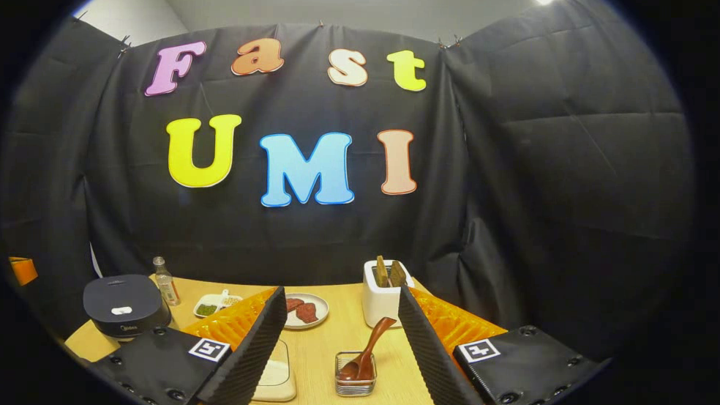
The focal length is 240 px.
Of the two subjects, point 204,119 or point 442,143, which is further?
point 442,143

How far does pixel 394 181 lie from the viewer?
98.1 cm

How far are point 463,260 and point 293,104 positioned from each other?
109.8 cm

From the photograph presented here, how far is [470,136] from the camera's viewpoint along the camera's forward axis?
1.006 meters

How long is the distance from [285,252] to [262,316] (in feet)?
2.717

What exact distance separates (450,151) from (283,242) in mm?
873

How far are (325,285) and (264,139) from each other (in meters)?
0.709

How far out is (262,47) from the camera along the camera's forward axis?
0.783 meters

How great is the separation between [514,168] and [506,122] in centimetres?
21.7

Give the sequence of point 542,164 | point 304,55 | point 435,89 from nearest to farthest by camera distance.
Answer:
point 542,164 → point 304,55 → point 435,89

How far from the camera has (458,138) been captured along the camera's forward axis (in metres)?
1.034

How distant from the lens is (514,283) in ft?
2.546

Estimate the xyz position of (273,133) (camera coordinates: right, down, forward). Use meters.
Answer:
(-0.337, -0.304, 0.838)

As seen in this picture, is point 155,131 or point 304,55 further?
point 304,55

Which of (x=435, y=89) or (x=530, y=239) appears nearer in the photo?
(x=530, y=239)

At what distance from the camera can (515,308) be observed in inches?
28.63

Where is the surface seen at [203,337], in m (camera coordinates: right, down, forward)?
(-0.064, 0.066, 0.066)

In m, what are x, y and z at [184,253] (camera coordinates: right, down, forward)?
(-0.715, 0.247, 0.745)

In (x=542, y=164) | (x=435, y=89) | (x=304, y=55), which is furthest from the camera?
(x=435, y=89)

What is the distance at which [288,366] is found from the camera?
1.307ft

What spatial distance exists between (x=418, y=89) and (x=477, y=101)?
11.88 inches

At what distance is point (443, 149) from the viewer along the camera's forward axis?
103.7 cm

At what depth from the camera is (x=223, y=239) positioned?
800 mm
